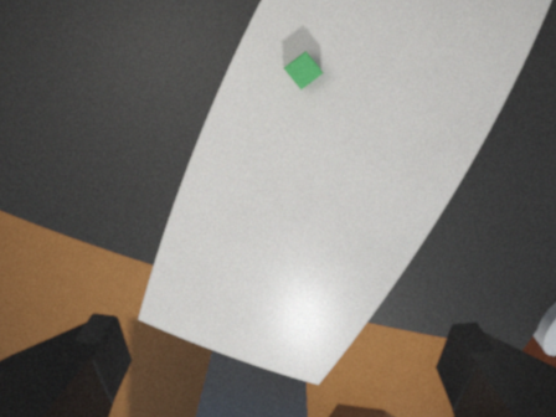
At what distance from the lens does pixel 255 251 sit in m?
0.31

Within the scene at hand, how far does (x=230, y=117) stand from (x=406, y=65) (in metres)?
0.14

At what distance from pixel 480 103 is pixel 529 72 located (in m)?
0.06

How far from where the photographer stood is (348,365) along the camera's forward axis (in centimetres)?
126.7

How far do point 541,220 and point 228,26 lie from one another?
338 mm

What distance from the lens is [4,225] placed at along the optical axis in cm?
109.6

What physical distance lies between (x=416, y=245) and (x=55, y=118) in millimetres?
343

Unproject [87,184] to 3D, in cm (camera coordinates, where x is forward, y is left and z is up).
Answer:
(29.4, 17.2, 2.3)

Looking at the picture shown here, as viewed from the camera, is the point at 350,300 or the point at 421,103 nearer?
the point at 421,103

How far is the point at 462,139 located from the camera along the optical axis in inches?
10.54

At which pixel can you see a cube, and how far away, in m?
(303, 70), 0.236 m

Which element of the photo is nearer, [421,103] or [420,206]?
[421,103]

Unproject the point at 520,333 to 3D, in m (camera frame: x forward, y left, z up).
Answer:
(0.346, -0.292, -0.149)

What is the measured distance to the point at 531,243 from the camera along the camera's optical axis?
0.992 feet

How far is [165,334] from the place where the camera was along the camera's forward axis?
1.24m

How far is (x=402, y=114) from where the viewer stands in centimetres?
26.3

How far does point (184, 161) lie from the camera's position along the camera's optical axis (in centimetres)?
28.5
